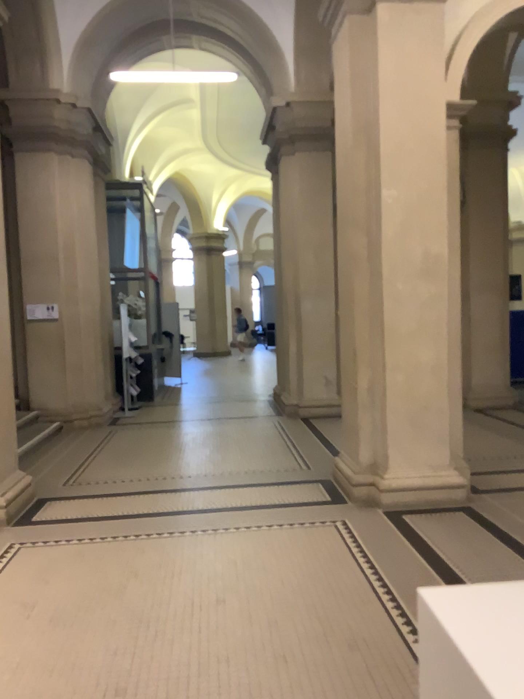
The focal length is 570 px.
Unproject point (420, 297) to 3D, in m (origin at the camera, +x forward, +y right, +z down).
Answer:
(4.55, 1.27, -0.35)

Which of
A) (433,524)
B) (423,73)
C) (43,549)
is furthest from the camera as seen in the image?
(423,73)

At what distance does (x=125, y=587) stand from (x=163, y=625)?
509 mm

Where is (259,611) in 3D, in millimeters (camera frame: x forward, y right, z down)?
(3021, -8, 1421)

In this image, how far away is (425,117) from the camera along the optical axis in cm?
447

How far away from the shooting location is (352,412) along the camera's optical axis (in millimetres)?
4938

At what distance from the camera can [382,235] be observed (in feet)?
14.7

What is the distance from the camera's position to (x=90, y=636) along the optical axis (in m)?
2.82

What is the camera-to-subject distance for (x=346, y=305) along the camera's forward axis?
4848mm

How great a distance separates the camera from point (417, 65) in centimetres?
445

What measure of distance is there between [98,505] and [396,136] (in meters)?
3.77

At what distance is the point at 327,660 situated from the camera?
2580 millimetres

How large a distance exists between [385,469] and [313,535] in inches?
35.4

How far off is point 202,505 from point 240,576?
1267mm

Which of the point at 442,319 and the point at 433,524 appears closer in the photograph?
the point at 433,524

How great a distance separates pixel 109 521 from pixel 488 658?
3868mm

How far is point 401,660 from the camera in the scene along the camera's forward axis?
256 centimetres

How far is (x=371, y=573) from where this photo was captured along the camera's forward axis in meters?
3.41

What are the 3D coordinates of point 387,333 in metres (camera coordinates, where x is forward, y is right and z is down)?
(4.53, 1.00, -0.07)

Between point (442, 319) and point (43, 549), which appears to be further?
point (442, 319)

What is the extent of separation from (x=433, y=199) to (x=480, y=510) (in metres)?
2.44

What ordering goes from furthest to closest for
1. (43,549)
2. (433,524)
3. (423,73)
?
(423,73) → (433,524) → (43,549)
